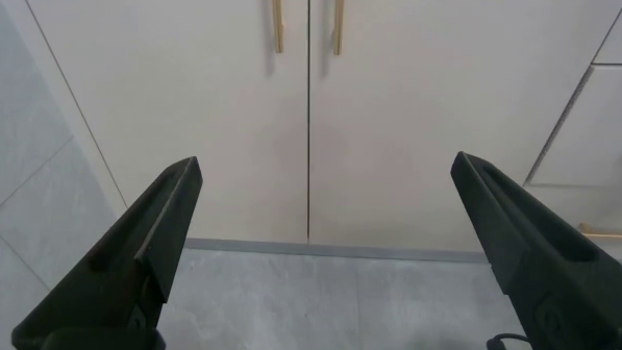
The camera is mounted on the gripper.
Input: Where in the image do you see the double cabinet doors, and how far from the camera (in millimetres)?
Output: 308,114, 546mm
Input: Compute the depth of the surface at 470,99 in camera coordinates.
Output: about 514mm
